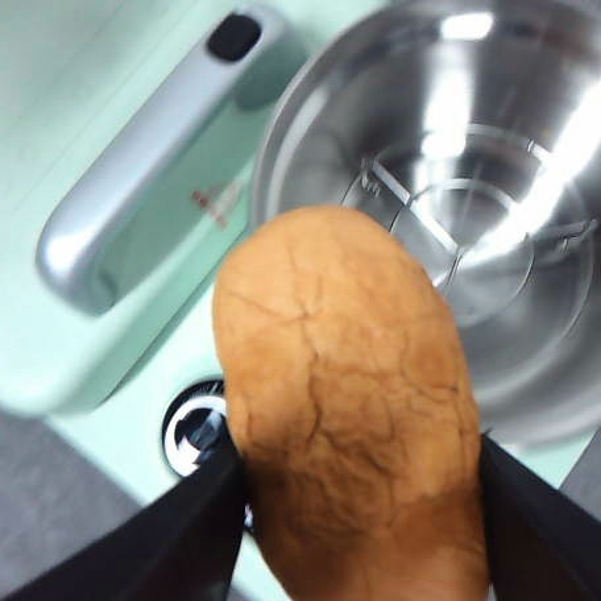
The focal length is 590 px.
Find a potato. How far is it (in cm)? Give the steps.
Pixel: (352, 409)
Opposite edges: (234, 442), (474, 404)
Size in the image = sqrt((474 - 234)**2 + (442 - 404)**2) = 243 px
Real size ~ 4.7 cm
Depth = focal length * real size / size in the image = 590 * 4.7 / 243 = 11.4 cm
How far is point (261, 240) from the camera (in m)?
0.121
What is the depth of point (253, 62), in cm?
22.2
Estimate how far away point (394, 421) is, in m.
0.109
